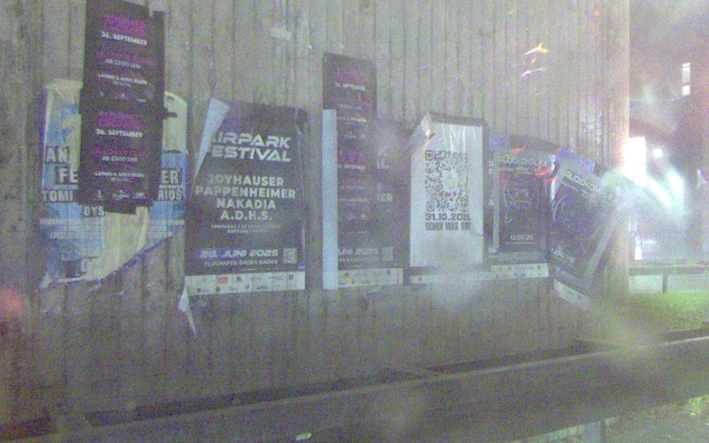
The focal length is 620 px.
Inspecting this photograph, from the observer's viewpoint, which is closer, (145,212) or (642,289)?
(145,212)

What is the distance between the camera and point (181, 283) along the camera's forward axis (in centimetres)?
265

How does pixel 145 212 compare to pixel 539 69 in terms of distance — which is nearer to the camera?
pixel 145 212

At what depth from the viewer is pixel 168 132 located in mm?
2651

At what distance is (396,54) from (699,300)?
9.31m

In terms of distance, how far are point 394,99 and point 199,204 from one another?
48.4 inches

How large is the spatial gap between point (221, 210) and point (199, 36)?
0.74m

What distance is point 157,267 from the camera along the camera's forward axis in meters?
2.60

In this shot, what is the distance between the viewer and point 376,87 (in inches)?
129

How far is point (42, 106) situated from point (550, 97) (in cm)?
302

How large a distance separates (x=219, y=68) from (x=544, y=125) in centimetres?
223

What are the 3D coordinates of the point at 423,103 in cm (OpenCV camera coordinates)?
(37, -63, 346)

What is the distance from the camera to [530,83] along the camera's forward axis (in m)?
3.98

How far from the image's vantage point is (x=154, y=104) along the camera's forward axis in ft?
8.39

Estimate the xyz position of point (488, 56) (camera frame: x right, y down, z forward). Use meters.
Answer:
(0.78, -0.93, 3.73)

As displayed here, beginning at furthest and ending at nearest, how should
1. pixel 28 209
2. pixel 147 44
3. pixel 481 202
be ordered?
pixel 481 202, pixel 147 44, pixel 28 209

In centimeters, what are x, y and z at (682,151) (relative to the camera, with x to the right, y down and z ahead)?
(2280, -470, 4476)

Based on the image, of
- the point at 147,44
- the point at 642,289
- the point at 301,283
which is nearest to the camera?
the point at 147,44

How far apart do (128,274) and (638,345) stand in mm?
6152

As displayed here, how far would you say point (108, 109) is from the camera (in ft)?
8.00

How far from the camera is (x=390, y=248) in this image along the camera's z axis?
3321 mm

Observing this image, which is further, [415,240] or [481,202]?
[481,202]

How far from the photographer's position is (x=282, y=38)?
116 inches
